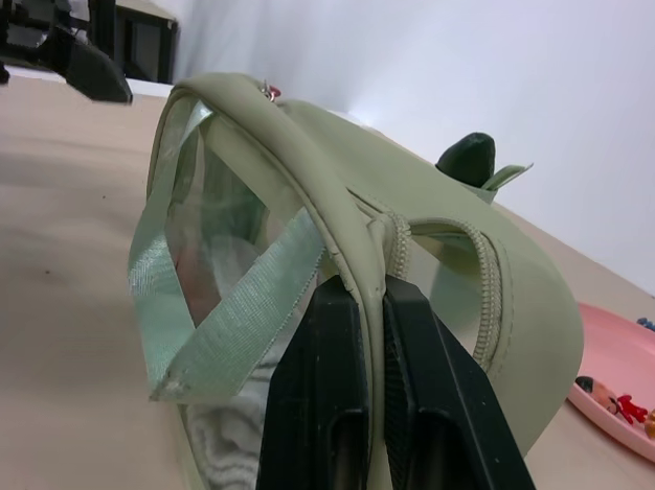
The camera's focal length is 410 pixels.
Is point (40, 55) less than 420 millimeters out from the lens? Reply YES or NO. YES
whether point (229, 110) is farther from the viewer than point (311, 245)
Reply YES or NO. YES
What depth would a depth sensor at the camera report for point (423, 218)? About 111 millimeters
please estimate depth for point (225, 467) About 173 millimeters
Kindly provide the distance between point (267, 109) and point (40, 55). About 186 millimeters
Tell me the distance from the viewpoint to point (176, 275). About 183 millimeters
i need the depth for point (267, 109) About 131 millimeters
